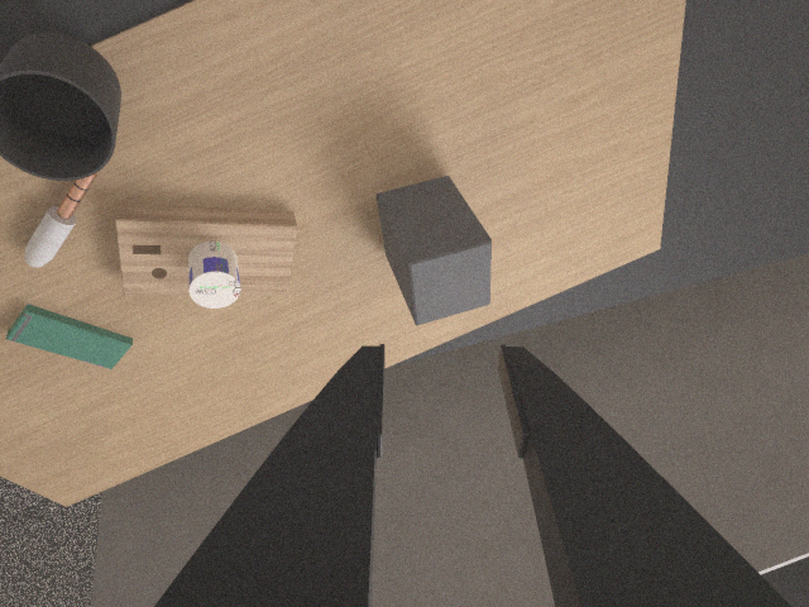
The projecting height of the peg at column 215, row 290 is 2.6 cm.
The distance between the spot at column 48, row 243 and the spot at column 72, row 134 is 5.8 cm.
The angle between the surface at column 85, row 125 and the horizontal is 0 deg.
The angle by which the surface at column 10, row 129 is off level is 89 deg.
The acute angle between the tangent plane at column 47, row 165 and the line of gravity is 1 deg.
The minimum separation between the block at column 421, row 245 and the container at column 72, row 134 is 13.3 cm.
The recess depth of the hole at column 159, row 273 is 0.5 cm.
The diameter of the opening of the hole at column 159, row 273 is 0.8 cm.
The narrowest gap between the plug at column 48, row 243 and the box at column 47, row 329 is 3.4 cm.
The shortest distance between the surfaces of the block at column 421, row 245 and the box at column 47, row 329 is 16.5 cm.
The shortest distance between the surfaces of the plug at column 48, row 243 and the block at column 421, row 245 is 14.1 cm.
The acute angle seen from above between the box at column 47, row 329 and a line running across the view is 46 deg.
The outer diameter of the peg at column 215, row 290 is 2.5 cm.
